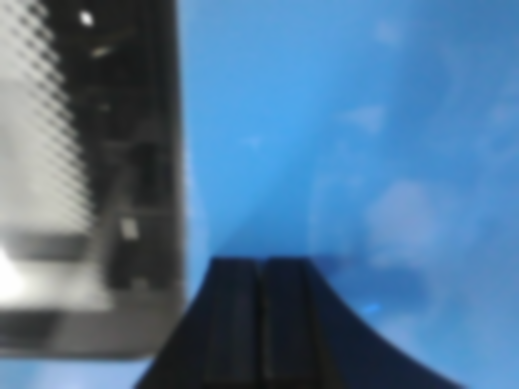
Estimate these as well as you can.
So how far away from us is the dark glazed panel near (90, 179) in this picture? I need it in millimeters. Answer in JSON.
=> {"answer_mm": 106}
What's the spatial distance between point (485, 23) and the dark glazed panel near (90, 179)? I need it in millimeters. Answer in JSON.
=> {"answer_mm": 98}
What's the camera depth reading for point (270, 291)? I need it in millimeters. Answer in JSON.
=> {"answer_mm": 92}
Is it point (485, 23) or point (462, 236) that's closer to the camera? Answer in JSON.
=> {"answer": "point (485, 23)"}
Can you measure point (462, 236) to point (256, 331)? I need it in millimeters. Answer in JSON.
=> {"answer_mm": 64}
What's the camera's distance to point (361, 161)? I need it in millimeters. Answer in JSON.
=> {"answer_mm": 98}
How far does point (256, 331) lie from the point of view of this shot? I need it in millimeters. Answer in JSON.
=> {"answer_mm": 79}
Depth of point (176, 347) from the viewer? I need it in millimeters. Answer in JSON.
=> {"answer_mm": 72}
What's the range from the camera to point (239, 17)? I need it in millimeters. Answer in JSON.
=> {"answer_mm": 83}
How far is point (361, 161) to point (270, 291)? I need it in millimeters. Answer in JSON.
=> {"answer_mm": 38}
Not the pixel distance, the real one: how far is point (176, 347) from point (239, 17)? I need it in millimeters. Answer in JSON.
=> {"answer_mm": 65}
